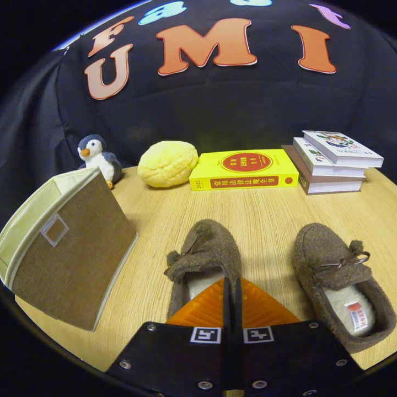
true distance the wooden table at (261, 221) to the toy penguin at (98, 156):
528 mm
Distance (the spot at pixel (82, 221), the yellow bun-shaped cushion at (168, 163)):
259 mm
further back: the toy penguin at (98, 156) or the wooden table at (261, 221):
the toy penguin
camera proximity the yellow book at (244, 169) vs the spot at pixel (167, 329):
the spot at pixel (167, 329)
depth reading for the spot at pixel (187, 156):
433 mm
